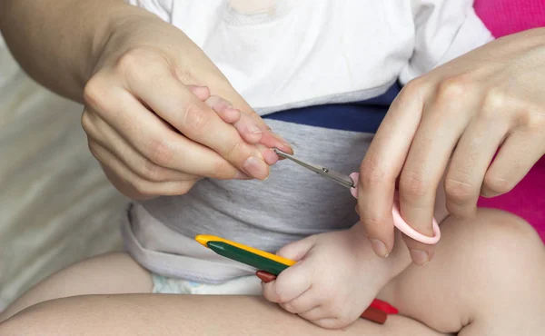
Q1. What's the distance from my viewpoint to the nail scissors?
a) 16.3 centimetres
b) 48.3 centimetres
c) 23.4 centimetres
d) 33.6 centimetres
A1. b) 48.3 centimetres

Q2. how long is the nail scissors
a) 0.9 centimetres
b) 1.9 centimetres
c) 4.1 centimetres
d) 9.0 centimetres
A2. d) 9.0 centimetres

